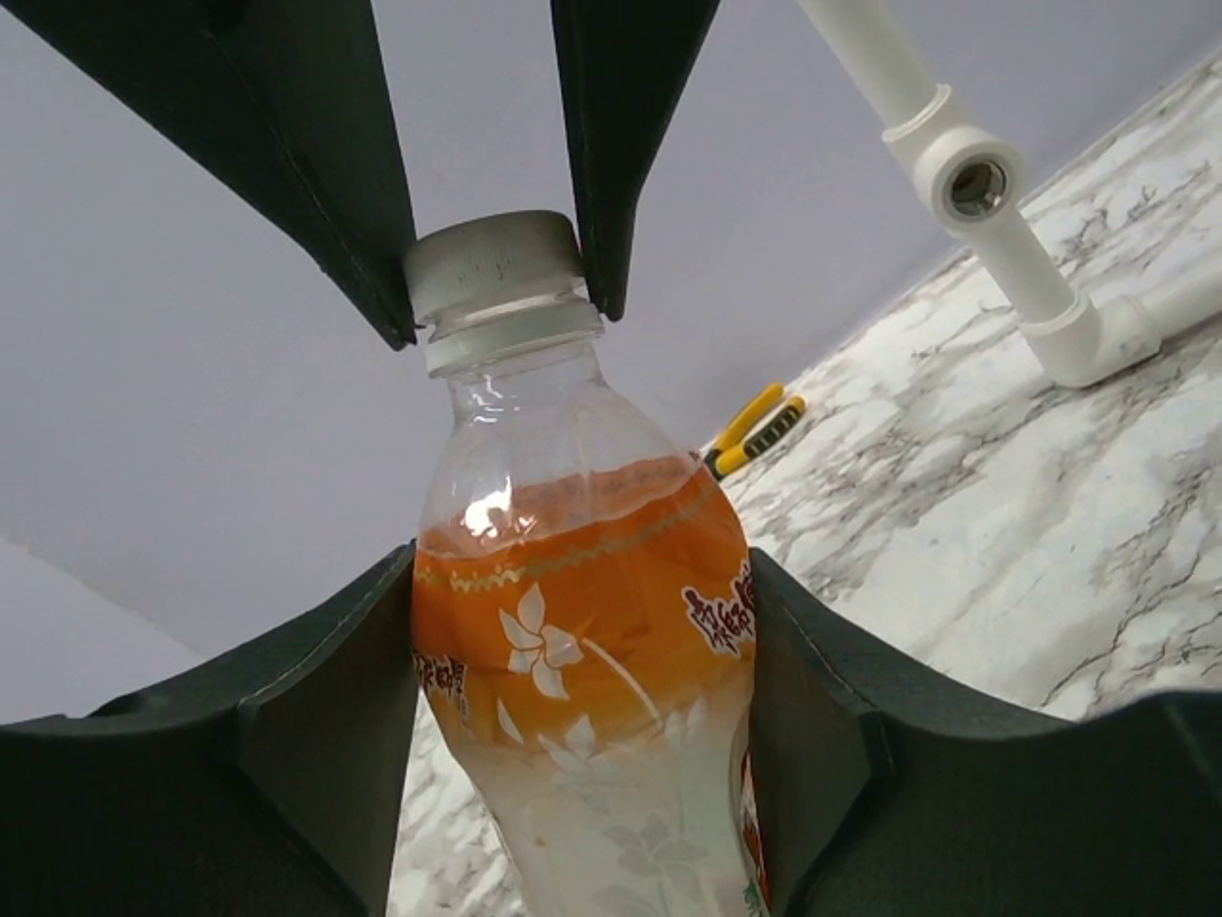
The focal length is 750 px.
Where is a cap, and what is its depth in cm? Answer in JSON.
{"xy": [493, 281], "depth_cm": 11.1}
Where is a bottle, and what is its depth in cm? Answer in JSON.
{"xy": [583, 606], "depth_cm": 10.6}
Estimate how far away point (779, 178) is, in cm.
57.2
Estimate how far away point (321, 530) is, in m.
0.702
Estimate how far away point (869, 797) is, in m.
0.069
